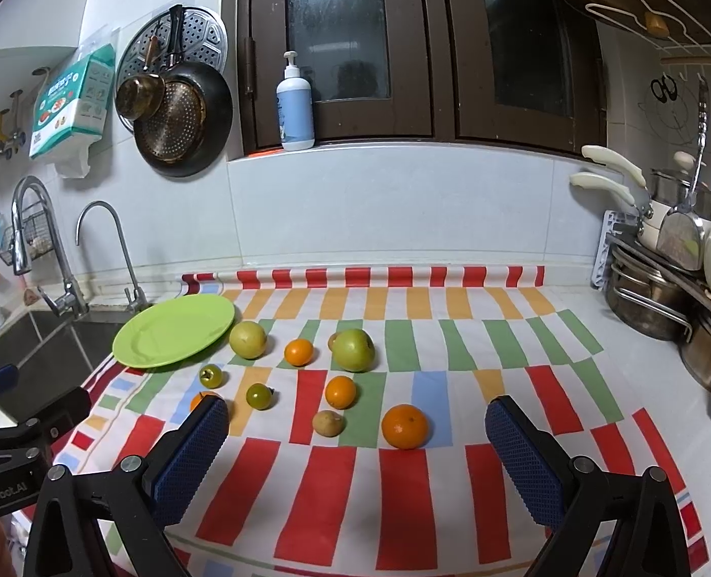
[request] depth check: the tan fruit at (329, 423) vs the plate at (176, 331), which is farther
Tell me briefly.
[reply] The plate is deeper.
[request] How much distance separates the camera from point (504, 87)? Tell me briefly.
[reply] About 0.454 meters.
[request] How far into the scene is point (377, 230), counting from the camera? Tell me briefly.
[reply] About 0.539 meters from the camera.
